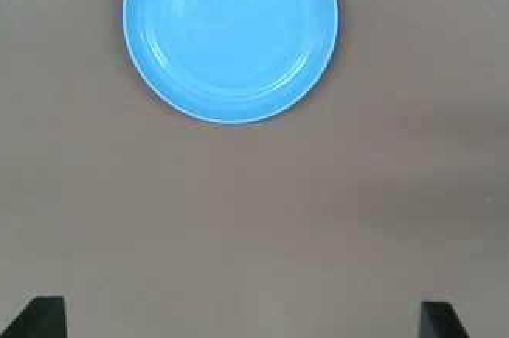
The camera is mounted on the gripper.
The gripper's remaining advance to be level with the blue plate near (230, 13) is 16.7 in.
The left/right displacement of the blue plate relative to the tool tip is 1.6 in left.
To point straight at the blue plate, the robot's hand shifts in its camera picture up.
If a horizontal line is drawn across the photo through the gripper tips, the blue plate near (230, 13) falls above it.
